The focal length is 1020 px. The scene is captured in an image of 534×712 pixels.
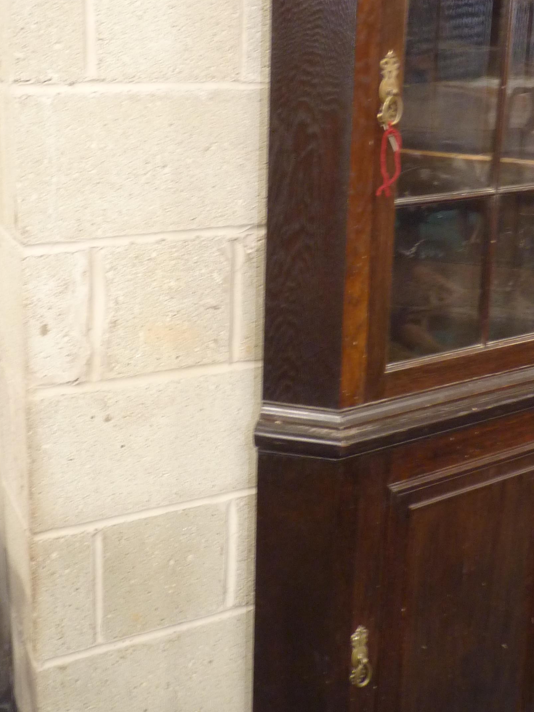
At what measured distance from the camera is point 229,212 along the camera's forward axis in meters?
1.58

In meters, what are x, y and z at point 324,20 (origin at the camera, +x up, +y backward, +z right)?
(0.44, -1.30, 0.08)

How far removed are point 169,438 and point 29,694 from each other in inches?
19.1

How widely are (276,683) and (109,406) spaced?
52cm

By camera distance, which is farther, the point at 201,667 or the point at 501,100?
the point at 201,667

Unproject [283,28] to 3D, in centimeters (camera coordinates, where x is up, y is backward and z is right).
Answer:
(44, -133, 2)

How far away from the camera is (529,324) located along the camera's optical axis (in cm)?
163

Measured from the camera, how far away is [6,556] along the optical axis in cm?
178

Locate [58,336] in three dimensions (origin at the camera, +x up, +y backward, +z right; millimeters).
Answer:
(31, -1535, -308)

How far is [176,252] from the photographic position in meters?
1.56

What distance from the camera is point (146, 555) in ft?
5.67

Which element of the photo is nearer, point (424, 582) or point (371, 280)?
point (371, 280)

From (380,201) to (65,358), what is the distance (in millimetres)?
529

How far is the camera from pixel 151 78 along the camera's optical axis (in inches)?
57.1

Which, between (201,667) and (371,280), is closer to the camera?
(371,280)

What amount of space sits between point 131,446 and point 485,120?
0.75 meters

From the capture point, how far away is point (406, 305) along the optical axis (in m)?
1.50

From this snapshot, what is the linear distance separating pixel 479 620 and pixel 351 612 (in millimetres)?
289

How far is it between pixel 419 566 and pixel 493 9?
878 millimetres

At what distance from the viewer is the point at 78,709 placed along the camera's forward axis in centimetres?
177

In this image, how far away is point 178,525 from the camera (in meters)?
1.74
